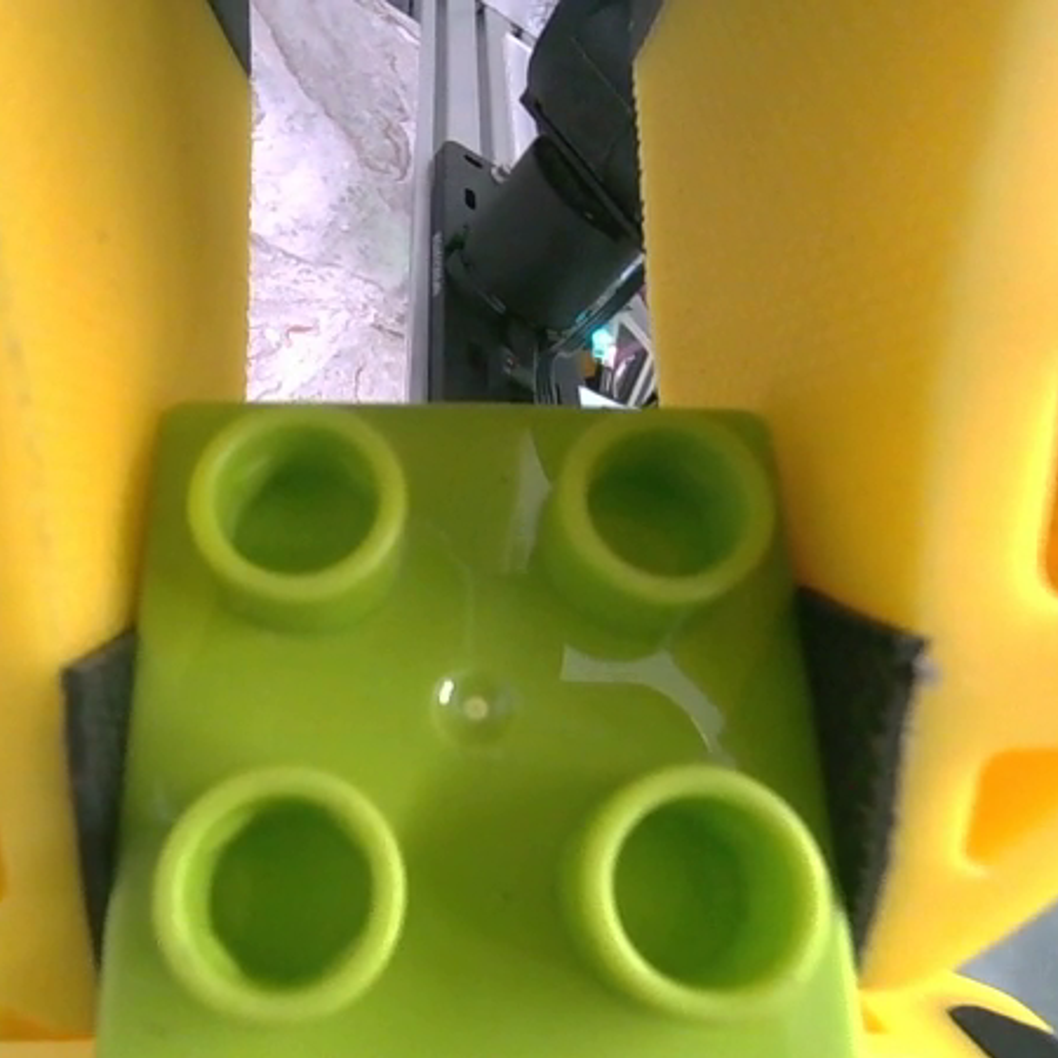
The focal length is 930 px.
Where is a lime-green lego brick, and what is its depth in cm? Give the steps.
Pixel: (389, 621)
Edge pixels: (130, 750), (814, 756)
Size in the image = sqrt((814 - 130)**2 + (756 - 750)**2) = 684 px
Real size ~ 3.0 cm
Distance from the camera = focal length * real size / size in the image = 930 * 3.0 / 684 = 4.1 cm
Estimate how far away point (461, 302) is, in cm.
37.8
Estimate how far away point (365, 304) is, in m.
0.360
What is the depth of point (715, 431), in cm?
4.2
